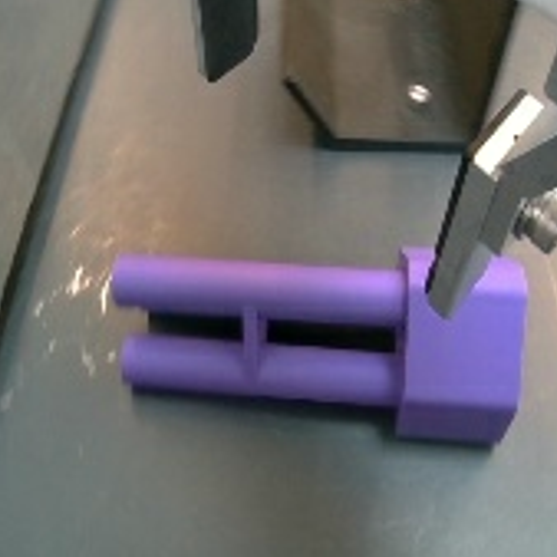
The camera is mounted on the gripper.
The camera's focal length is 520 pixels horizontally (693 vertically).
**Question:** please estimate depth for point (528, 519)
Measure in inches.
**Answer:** 7.5in

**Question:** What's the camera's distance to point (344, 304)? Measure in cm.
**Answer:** 18.7cm

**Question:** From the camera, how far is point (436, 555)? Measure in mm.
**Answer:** 186mm

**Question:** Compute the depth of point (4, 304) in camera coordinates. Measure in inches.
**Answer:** 9.0in

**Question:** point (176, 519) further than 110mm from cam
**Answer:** yes

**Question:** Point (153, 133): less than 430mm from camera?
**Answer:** yes

